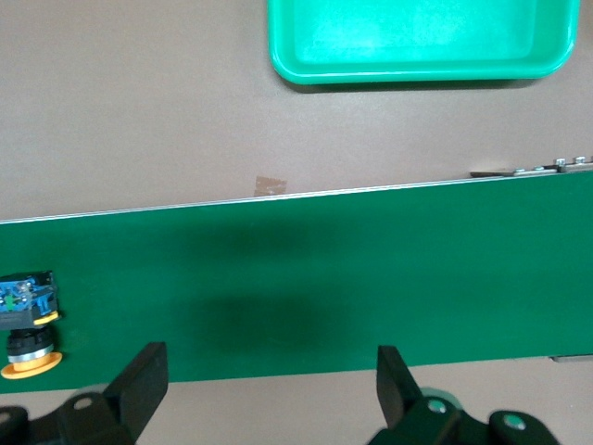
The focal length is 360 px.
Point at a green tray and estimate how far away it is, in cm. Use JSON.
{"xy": [324, 41], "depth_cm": 32.0}
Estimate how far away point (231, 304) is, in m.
0.290
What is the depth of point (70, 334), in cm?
29.9
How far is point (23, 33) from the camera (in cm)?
32.7
